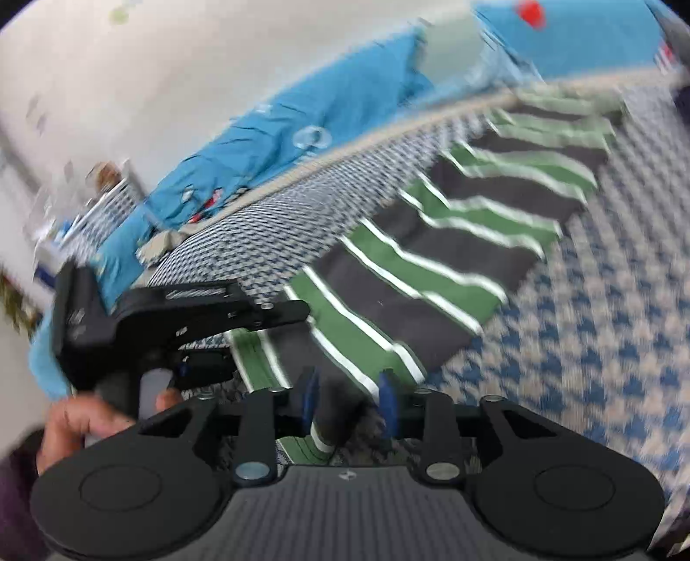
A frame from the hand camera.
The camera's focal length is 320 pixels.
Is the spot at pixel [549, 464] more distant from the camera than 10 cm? no
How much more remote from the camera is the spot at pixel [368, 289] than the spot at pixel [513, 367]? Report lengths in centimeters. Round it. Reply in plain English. From the camera, the spot at pixel [368, 289] is more distant than the spot at pixel [513, 367] by 11 cm.
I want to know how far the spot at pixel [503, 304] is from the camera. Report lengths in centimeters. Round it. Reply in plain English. The spot at pixel [503, 304] sits 20 cm from the camera.
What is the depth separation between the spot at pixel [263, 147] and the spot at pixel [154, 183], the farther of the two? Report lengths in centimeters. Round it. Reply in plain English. With the spot at pixel [263, 147] set to zero depth, the spot at pixel [154, 183] sits at 29 cm.
